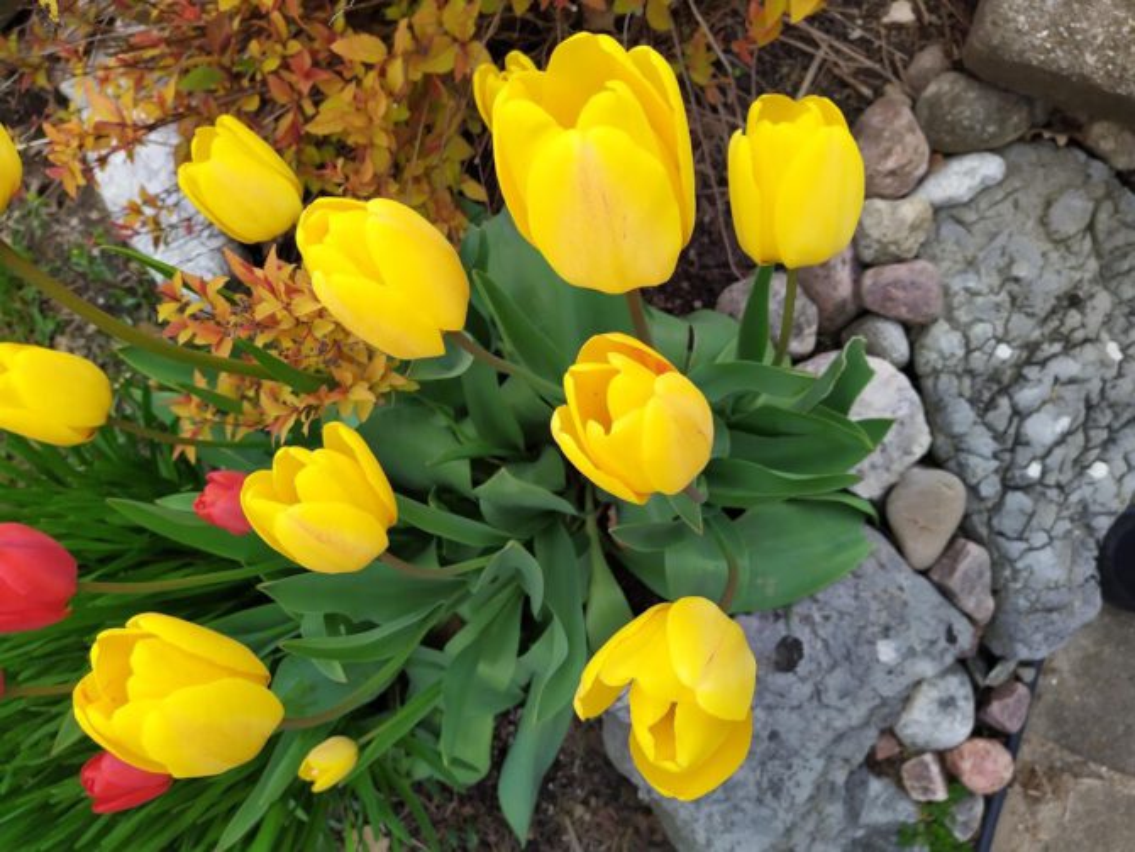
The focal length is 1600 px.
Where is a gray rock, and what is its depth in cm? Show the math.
Pixel: (893, 409)
Edges: (868, 356), (896, 481)
Apparent span = sqrt((896 - 868)**2 + (481 - 356)**2) = 128 px
True span ~ 9.8 cm
Distance from the camera = focal length * true span / apparent span = 1600 * 9.8 / 128 = 122.5 cm
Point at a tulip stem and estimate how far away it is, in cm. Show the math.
Pixel: (168, 583)
Edges: (78, 590), (263, 571)
Apparent span = sqrt((263 - 78)**2 + (590 - 571)**2) = 186 px
True span ~ 10.2 cm
Distance from the camera = focal length * true span / apparent span = 1600 * 10.2 / 186 = 87.7 cm
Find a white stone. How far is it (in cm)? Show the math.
Pixel: (961, 178)
Edges: (917, 197), (1003, 161)
Apparent span = sqrt((1003 - 917)**2 + (197 - 161)**2) = 93 px
True span ~ 7.3 cm
Distance from the camera = focal length * true span / apparent span = 1600 * 7.3 / 93 = 125.6 cm
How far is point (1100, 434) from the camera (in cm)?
124.8
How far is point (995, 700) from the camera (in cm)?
128.5
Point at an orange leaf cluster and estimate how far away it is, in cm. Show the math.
Pixel: (283, 337)
Edges: (158, 307), (412, 388)
Apparent span = sqrt((412 - 158)**2 + (388 - 307)**2) = 267 px
True span ~ 16.1 cm
Distance from the camera = focal length * true span / apparent span = 1600 * 16.1 / 267 = 96.5 cm
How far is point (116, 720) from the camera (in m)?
0.782
